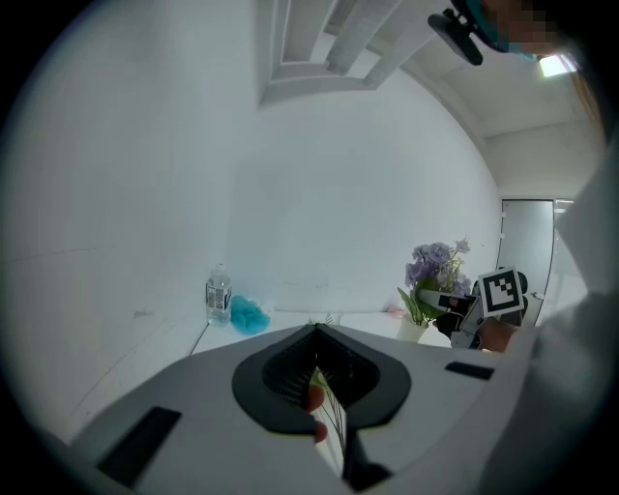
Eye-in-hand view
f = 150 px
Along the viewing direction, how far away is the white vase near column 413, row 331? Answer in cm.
23.3
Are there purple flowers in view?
Yes, on the right.
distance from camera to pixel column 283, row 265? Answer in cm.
55.6
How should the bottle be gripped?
Gently around its middle, without squeezing hard.
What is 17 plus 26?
It's 43.
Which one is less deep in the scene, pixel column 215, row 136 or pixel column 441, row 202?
pixel column 215, row 136
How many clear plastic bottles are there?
There is one clear plastic bottle.
